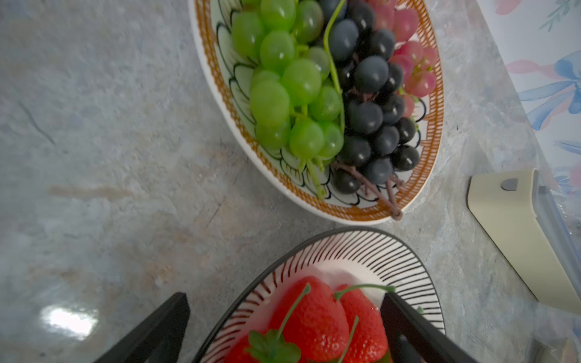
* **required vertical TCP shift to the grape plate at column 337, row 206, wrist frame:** 2.2 centimetres up
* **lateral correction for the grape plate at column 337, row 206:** Right
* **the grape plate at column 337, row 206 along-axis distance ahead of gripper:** 4.1 centimetres
